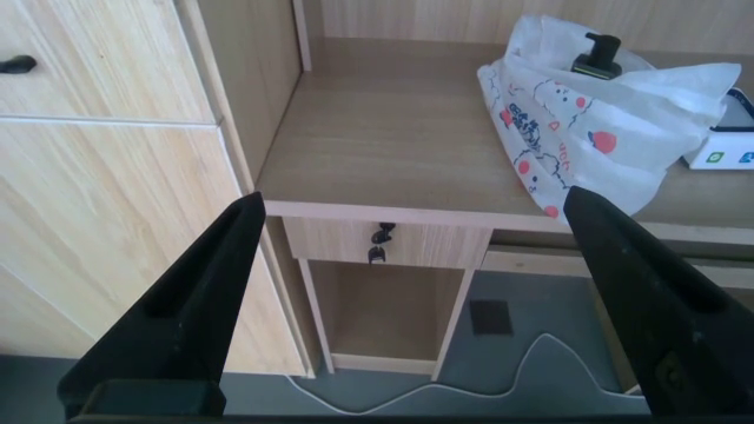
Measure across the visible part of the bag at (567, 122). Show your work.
True span ≈ 24.1 cm
Edges: (486, 102), (687, 152)
Span in pixels = √((687 - 486)² + (152 - 102)²) = 207 px
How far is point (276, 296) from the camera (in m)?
0.645
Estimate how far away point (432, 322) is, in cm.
96.4
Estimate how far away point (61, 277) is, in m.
0.642
